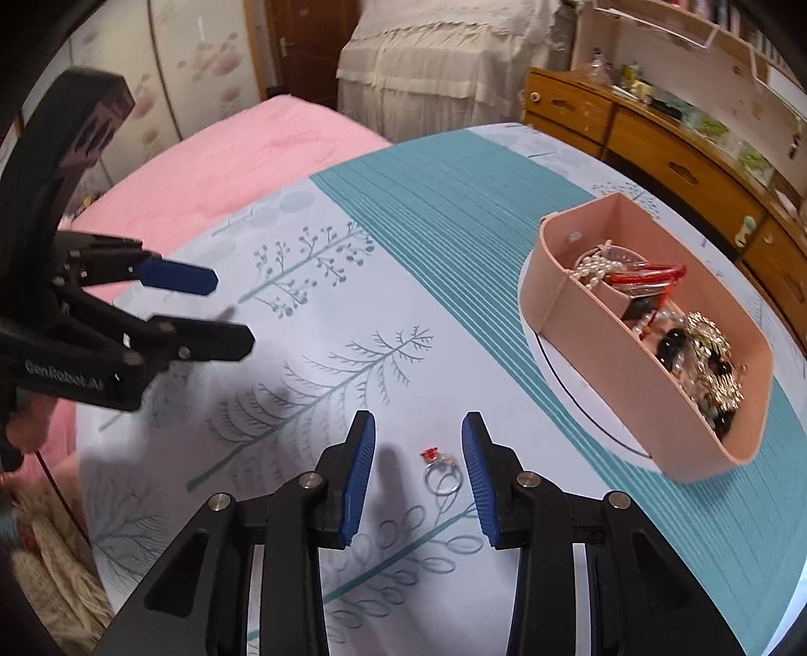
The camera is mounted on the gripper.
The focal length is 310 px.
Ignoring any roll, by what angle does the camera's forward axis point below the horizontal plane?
54°
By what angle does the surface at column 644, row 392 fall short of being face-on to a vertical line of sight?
90°
